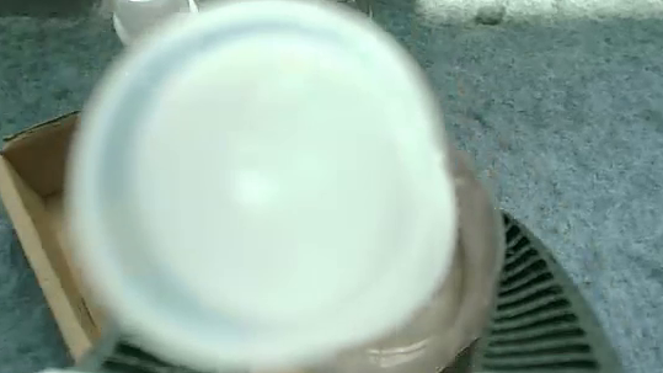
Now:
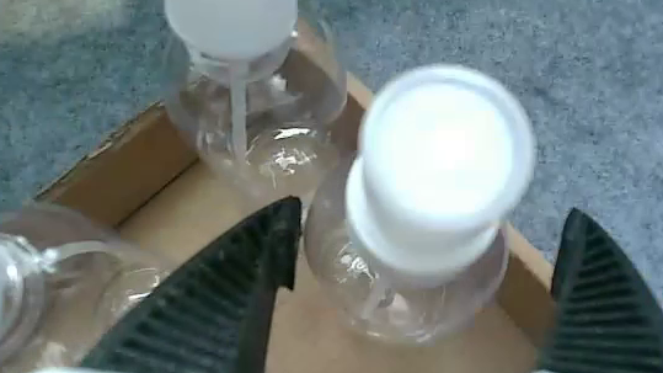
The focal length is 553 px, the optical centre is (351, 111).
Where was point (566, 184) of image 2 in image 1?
[489, 174]
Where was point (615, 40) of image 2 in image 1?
[530, 97]
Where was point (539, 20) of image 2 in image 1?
[481, 77]
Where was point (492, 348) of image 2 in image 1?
hidden
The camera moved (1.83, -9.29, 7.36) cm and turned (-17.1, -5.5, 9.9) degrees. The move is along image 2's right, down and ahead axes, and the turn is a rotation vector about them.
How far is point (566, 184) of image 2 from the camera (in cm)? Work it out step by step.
Same point in image 1: (489, 174)
Lens distortion: small
Without the rotation = (489, 174) rotated by (17.1, 5.5, -9.9) degrees = (545, -23)
Disparity in y = -23 - 184 = -207 px
Pixels from centre = -23 - 111 = -134 px
Depth = (focal length × move down - pixels from centre × move ahead) / disparity = (553 × (-9.29) - (-134) × 7.36) / (-207) = (-5137.37 - (-986.24)) / (-207) = -4151.13 / (-207) = 20.1 cm
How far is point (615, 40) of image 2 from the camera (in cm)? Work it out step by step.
Same point in image 1: (530, 97)
Lens distortion: small
Without the rotation = (530, 97) rotated by (17.1, 5.5, -9.9) degrees = (584, -118)
Disparity in y = -118 - 40 = -158 px
Pixels from centre = -118 - 111 = -229 px
Depth = (focal length × move down - pixels from centre × move ahead) / disparity = (553 × (-9.29) - (-229) × 7.36) / (-158) = (-5137.37 - (-1685.44)) / (-158) = -3451.93 / (-158) = 21.8 cm
